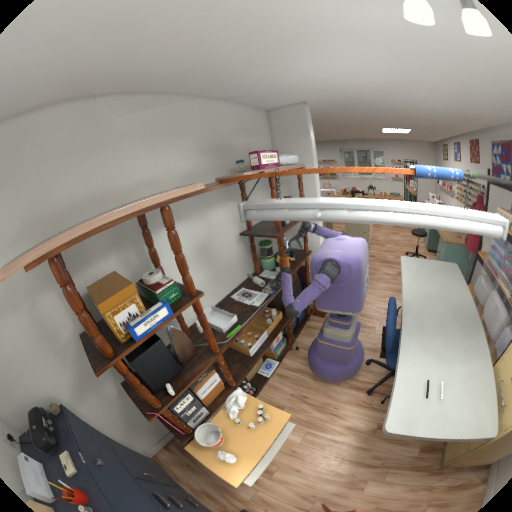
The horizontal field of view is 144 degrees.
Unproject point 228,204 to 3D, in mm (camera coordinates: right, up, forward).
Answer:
(-214, 400, 1543)

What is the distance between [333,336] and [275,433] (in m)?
0.897

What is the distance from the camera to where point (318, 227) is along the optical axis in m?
1.641

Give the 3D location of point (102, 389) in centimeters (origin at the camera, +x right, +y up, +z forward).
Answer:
(-91.0, -79.1, 78.0)

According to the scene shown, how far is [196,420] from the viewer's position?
3.061ft

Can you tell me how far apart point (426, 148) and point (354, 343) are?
19.018 ft

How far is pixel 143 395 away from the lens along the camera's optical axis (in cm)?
65.4

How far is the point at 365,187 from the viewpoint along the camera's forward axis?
5284mm

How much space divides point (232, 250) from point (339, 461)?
193.1 centimetres

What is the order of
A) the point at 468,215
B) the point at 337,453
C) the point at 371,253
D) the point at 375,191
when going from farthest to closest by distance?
1. the point at 375,191
2. the point at 371,253
3. the point at 337,453
4. the point at 468,215

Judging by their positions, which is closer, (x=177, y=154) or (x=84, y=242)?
(x=84, y=242)

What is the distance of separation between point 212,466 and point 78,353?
3.158ft

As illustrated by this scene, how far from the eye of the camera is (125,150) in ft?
2.693

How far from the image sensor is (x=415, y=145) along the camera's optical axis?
12.550ft

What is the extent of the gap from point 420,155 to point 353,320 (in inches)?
217.68

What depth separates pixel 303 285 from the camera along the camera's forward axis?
2128 millimetres

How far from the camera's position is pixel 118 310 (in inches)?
24.14

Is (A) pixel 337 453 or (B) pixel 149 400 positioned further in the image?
(A) pixel 337 453

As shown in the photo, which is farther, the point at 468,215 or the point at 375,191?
the point at 375,191

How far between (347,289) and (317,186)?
1.157 meters

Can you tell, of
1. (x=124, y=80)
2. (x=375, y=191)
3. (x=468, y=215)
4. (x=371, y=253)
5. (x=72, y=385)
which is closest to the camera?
(x=468, y=215)

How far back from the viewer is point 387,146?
4.340 meters

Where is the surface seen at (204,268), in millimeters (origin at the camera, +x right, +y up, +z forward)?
(-367, -89, 1422)
